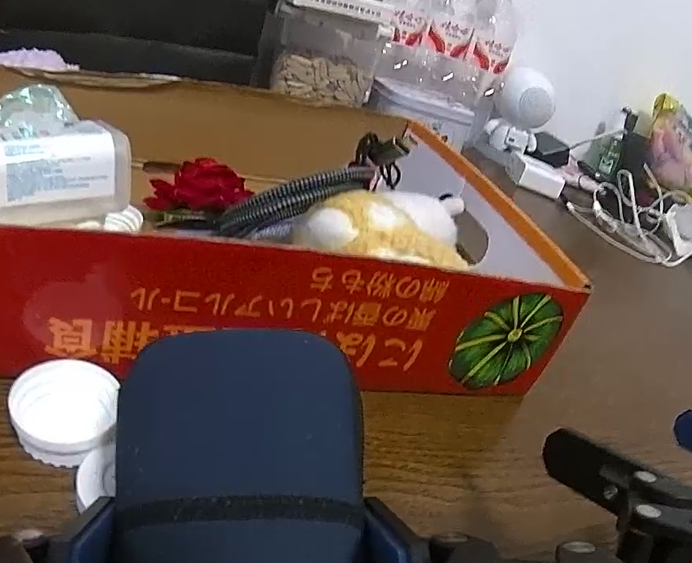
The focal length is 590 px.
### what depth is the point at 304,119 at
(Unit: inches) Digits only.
16.1

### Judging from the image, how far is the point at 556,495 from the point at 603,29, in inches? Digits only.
28.4

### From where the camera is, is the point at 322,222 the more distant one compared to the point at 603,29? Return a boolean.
False

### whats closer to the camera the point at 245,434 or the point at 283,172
point at 245,434

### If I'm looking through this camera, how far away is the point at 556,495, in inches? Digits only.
9.7

